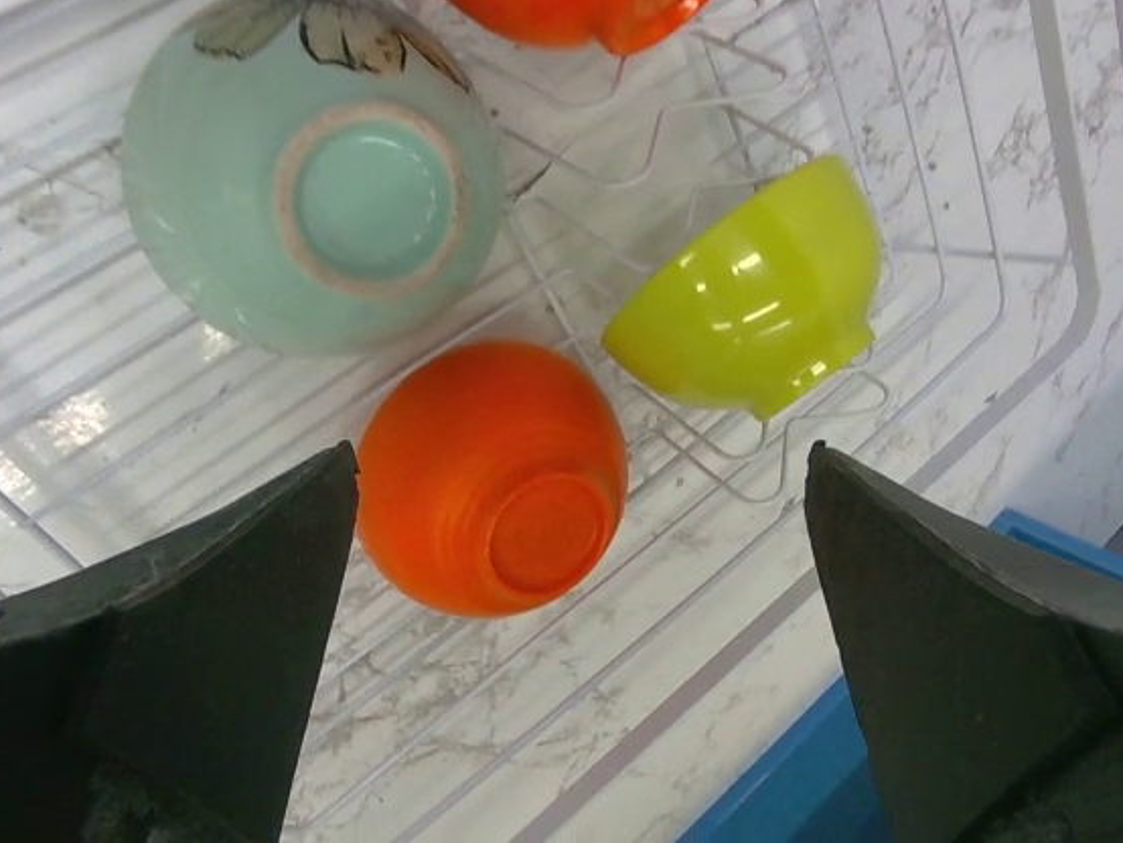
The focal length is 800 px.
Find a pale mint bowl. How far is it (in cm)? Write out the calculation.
Location: (315, 193)
Edge pixels: (212, 9), (404, 328)
Size in pixels = √((404 − 212)² + (328 − 9)²) = 372 px
Actual size ≈ 10.2 cm
Distance = focal length × actual size ÷ size in pixels = 800 × 10.2 ÷ 372 = 21.9 cm
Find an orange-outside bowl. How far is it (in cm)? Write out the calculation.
Location: (491, 456)
Edge pixels: (493, 341), (493, 615)
Size in pixels = 615 − 341 = 274 px
Actual size ≈ 10.0 cm
Distance = focal length × actual size ÷ size in pixels = 800 × 10.0 ÷ 274 = 29.2 cm
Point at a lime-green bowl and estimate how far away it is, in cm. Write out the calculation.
Location: (751, 317)
Edge pixels: (652, 390), (875, 224)
Size in pixels = √((875 − 652)² + (390 − 224)²) = 278 px
Actual size ≈ 9.6 cm
Distance = focal length × actual size ÷ size in pixels = 800 × 9.6 ÷ 278 = 27.6 cm
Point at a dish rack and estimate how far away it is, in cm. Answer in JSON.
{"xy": [108, 418], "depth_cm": 27.2}
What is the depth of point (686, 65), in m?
0.346
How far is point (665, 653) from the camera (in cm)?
42.9
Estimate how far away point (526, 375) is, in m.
0.291
